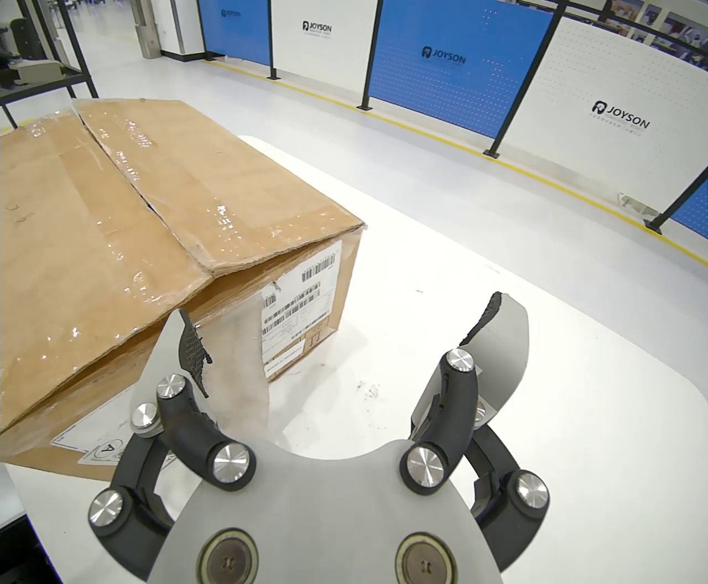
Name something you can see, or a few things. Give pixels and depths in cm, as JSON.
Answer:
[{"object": "shipping label", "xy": [301, 310], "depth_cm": 22.8}]

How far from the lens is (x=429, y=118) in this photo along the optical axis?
2.558 metres

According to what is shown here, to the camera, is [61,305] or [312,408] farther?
[312,408]

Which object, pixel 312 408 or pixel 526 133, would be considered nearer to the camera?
pixel 312 408

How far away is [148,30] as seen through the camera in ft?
10.649

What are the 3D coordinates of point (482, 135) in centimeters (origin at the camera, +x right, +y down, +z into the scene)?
(134.9, -139.4, 238.4)

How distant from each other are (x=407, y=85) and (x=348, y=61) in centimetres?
72.7

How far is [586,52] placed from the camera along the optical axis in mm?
1633

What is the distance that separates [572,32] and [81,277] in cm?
295.9

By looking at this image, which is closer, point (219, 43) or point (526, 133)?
point (526, 133)

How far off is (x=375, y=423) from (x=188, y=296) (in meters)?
0.221

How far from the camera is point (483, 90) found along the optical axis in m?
2.168

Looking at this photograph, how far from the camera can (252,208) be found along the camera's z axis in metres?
0.191

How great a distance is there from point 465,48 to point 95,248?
9.827 ft

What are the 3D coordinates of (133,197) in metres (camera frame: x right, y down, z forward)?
(-0.145, -0.062, 0.185)

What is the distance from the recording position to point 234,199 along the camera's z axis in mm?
195

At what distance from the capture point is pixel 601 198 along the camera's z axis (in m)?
2.046

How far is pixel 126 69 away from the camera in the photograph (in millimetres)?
2982
